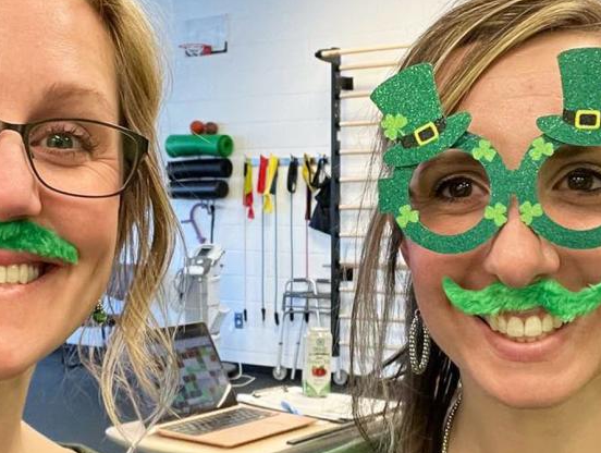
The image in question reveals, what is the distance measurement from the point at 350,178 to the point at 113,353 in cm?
561

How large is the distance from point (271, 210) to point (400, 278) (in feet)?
19.6

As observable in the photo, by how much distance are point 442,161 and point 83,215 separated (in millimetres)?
351

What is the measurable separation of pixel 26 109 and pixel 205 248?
6.06 m

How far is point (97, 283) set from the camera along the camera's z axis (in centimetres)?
100

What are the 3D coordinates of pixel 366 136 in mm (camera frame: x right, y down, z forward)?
(393, -543, 6566)

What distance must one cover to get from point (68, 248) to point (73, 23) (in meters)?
0.22

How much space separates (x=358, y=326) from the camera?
1.26 metres

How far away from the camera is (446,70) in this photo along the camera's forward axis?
1079mm

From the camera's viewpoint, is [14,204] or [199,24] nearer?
[14,204]

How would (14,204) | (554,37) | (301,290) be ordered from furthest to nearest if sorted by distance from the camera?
(301,290), (554,37), (14,204)

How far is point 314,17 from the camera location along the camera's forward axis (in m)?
7.03

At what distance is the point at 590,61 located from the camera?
102 cm

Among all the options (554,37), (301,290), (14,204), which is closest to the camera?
(14,204)

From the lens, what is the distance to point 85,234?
962 mm

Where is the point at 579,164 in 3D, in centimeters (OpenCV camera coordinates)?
(26, -6, 103)

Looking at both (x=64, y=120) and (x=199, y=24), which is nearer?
(x=64, y=120)

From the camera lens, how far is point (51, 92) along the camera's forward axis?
0.94 m

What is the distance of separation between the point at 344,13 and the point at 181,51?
1.34m

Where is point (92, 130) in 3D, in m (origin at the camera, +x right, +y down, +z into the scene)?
(-0.19, -0.09, 0.99)

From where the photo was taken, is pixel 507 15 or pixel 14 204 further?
pixel 507 15

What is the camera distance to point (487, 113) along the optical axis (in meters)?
1.04

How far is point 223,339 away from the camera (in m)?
7.57
